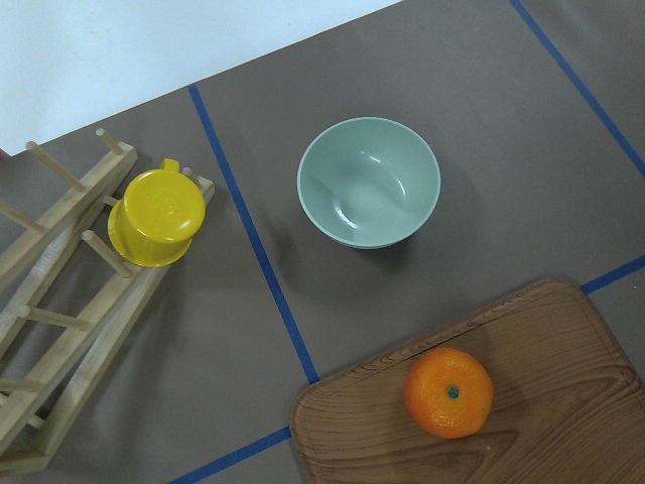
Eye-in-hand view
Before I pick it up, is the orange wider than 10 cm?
no

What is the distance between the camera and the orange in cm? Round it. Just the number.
37

